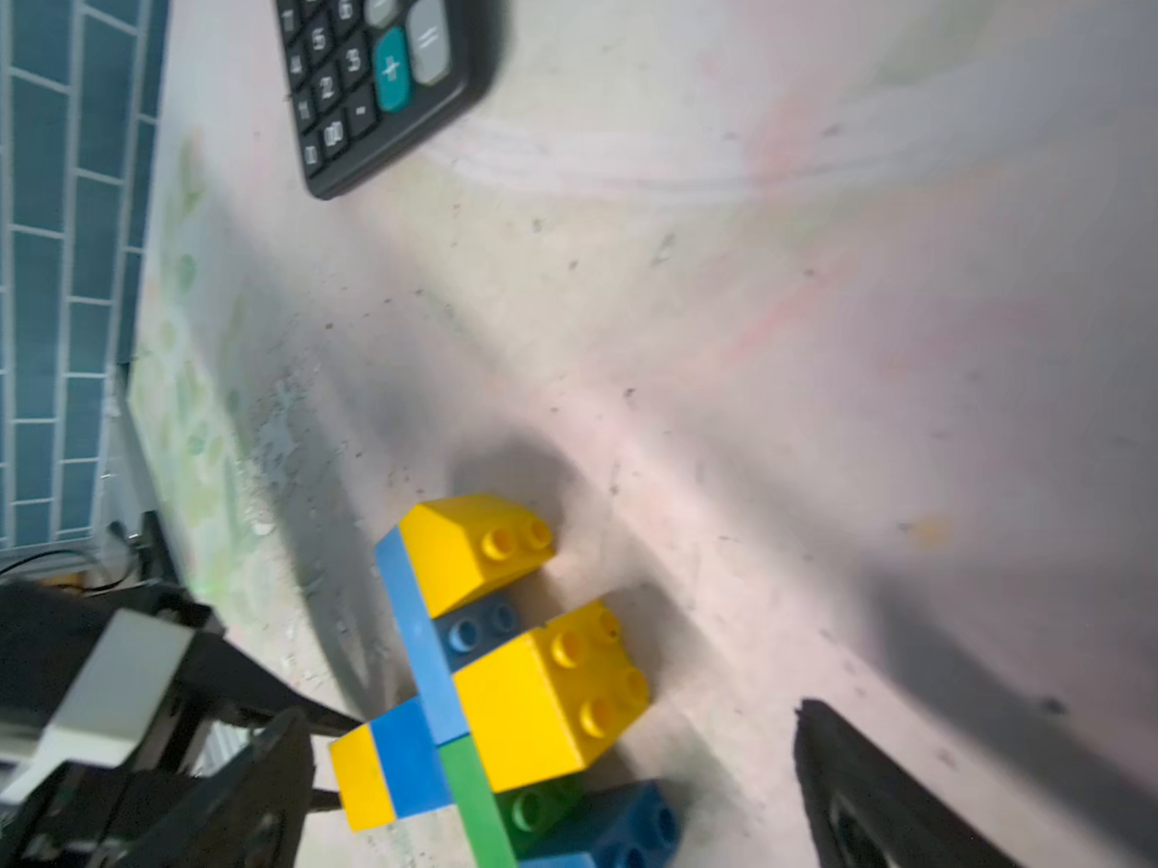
**Question:** If someone denied that the yellow brick @ (555, 693) is nearer the camera than the calculator, would they be right or wrong?
**Answer:** wrong

**Question:** Suppose the image is rotated 180 degrees. Which of the calculator or the yellow brick @ (555, 693) would end up nearer the top edge?
**Answer:** the yellow brick

**Question:** Suppose scene points in front of the lens get negative z values. Which object's z is the minimum of the two, the calculator or the yellow brick @ (555, 693)?
**Answer:** the calculator

**Question:** To centre the calculator by extending the frame, which side should I extend, right or left?
**Answer:** left

**Question:** If you faced the camera, which of your ears, right or left, would be farther from the calculator?
**Answer:** left

